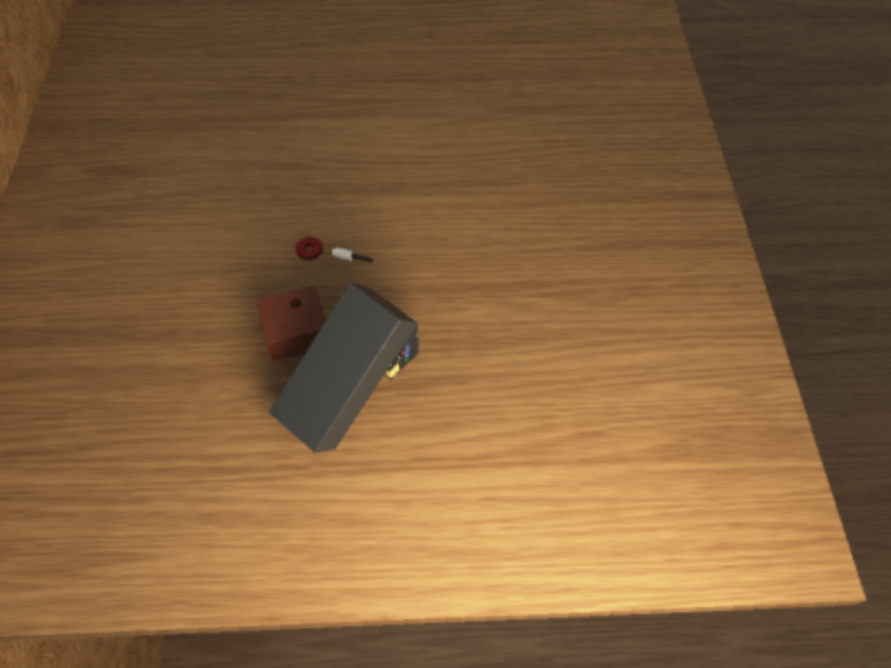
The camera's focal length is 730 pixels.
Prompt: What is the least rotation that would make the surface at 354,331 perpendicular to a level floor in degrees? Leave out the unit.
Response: 56

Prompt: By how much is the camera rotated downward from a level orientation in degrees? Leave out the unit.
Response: 59

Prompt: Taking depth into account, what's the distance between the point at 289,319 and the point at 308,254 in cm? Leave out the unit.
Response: 13.1

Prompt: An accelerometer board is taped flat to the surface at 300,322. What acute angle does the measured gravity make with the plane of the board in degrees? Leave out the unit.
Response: 89

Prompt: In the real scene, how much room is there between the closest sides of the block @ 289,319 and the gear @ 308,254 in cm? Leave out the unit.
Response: 7.3

